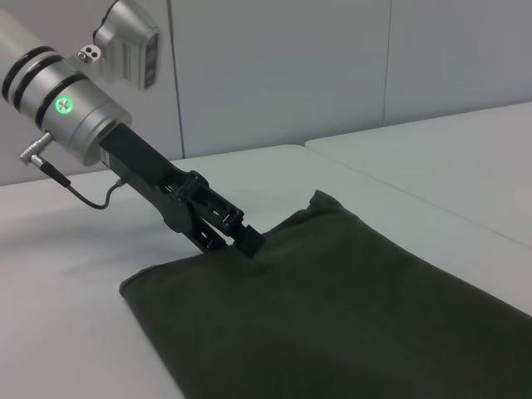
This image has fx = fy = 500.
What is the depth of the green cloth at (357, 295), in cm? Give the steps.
Actual size ≈ 28.6 cm
Endpoints: (123, 295), (490, 295)
Size in the image = 490 - 123 = 367 px
Distance = focal length * actual size / size in the image = 500 * 28.6 / 367 = 39.0 cm
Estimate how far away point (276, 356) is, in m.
0.325
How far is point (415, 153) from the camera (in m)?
0.759
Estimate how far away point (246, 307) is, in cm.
37.9
